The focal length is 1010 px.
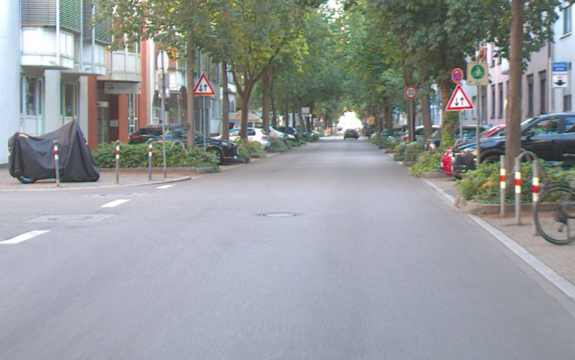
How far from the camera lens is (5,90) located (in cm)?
3392

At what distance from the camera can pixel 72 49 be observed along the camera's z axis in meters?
37.3

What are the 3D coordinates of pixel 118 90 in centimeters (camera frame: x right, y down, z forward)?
(-778, -401, 4813)

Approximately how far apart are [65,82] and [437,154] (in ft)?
58.2

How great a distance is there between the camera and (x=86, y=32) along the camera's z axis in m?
39.8

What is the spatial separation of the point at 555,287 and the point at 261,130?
54.0m

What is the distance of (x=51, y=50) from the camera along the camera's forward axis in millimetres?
35579

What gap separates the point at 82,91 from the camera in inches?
1695

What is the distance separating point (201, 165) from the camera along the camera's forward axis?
34.3 meters

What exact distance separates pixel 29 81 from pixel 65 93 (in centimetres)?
195

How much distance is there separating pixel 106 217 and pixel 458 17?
14160mm

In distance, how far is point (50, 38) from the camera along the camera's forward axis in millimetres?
35554

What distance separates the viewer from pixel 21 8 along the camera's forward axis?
35.2 m

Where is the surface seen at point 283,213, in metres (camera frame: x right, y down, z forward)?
(-0.05, 0.53, 17.01)

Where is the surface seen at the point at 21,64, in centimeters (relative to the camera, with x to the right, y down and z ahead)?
(-889, -376, 3533)

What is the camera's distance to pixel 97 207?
1887 centimetres
